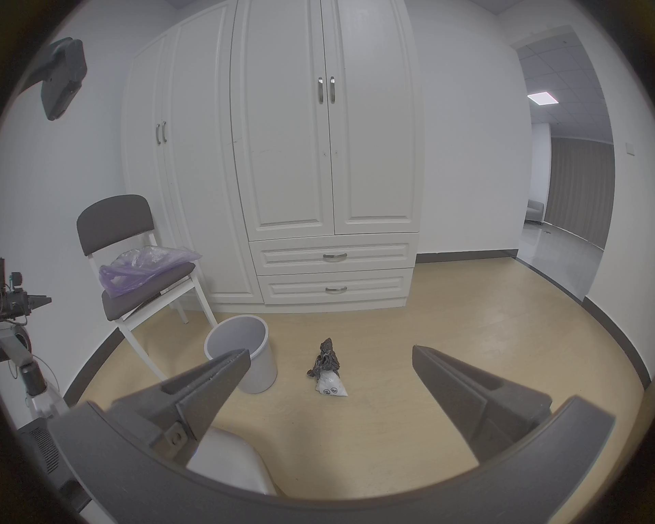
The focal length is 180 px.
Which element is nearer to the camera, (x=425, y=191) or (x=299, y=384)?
(x=299, y=384)

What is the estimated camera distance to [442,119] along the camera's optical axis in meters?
0.95

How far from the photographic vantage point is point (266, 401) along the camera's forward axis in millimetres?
529

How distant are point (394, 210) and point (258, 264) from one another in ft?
2.23

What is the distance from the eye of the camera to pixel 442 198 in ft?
3.97

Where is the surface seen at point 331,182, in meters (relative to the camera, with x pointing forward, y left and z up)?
(0.675, -0.016, 0.320)

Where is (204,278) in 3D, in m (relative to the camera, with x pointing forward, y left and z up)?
(0.872, 0.692, -0.092)

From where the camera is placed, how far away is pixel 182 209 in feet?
2.29

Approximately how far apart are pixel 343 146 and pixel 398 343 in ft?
2.88

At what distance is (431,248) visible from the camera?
1.40 m

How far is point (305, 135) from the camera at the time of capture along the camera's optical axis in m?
0.59

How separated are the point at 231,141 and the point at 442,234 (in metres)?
1.60

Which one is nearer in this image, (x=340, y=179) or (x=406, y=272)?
(x=340, y=179)

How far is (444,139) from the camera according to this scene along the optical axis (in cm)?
101.5

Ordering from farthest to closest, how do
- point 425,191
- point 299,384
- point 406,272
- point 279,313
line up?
point 425,191
point 279,313
point 406,272
point 299,384

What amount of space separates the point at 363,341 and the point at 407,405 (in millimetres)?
342

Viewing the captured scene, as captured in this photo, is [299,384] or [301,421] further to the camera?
[299,384]

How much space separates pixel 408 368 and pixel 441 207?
4.028 feet

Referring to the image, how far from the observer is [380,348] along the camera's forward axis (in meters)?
0.73

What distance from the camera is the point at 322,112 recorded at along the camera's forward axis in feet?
1.80

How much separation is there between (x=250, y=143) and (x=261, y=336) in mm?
763

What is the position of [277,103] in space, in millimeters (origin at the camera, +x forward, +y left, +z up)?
(527, 192, 616)

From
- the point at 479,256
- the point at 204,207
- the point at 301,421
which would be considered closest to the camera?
the point at 301,421
